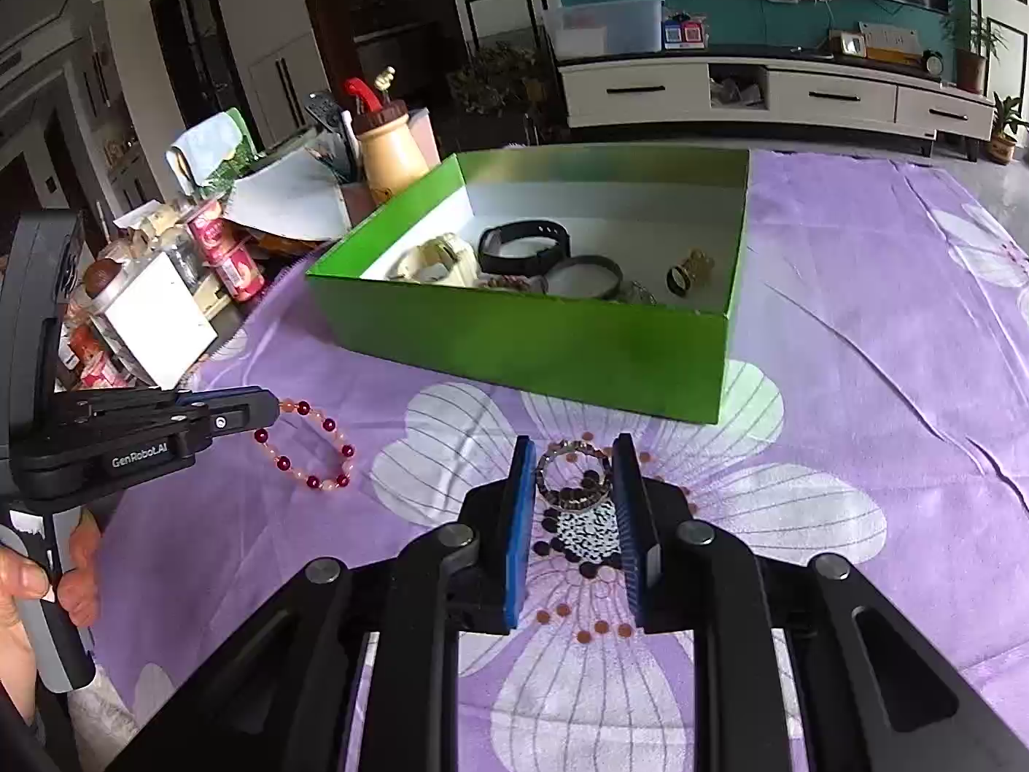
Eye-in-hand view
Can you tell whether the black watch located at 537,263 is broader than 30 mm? yes
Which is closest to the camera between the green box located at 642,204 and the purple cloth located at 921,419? purple cloth
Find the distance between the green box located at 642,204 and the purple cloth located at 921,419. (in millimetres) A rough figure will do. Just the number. 274
